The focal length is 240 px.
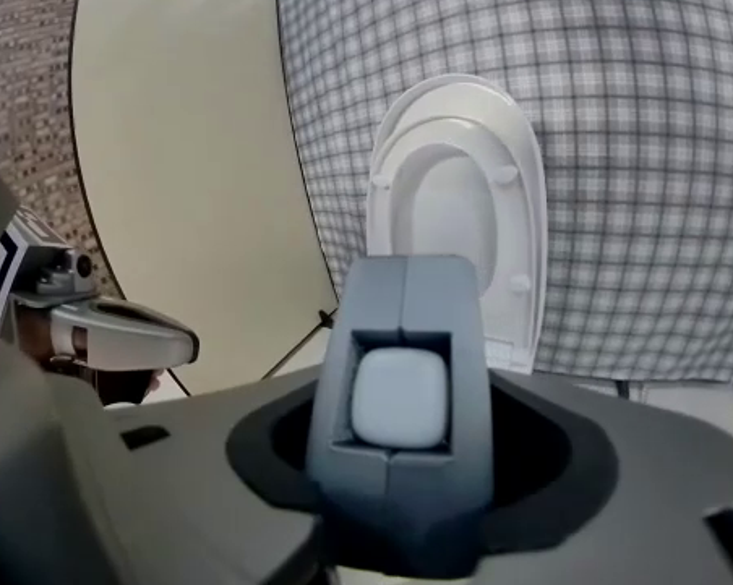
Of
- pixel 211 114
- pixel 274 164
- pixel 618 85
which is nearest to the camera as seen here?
pixel 618 85

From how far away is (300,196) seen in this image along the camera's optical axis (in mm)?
1144

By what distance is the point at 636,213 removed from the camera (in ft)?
1.100

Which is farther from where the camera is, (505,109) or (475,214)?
(475,214)

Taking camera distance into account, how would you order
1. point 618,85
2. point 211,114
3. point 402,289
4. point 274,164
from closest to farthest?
point 402,289 < point 618,85 < point 211,114 < point 274,164

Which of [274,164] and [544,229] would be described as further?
[274,164]

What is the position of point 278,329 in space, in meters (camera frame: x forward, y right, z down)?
(1.174, -0.414, 0.179)

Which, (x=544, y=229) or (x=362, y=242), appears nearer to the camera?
(x=544, y=229)

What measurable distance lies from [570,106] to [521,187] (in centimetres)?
30.7

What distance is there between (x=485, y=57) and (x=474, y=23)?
0.096 metres

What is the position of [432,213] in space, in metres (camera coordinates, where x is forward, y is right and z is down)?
(0.476, 0.134, -0.164)

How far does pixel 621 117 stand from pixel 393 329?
653 millimetres

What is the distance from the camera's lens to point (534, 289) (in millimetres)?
346

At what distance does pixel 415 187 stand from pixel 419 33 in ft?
1.485

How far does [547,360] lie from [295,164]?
1.344 meters

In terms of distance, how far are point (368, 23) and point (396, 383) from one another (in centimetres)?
92.6

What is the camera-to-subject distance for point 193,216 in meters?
0.798

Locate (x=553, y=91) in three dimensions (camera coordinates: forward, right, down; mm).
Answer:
(316, 389, -428)

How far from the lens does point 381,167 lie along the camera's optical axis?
442mm

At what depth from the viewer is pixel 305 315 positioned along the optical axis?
128.9 cm

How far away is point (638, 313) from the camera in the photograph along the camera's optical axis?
1.443 ft

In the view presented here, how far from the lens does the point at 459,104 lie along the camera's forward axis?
308 mm

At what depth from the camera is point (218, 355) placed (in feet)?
3.121
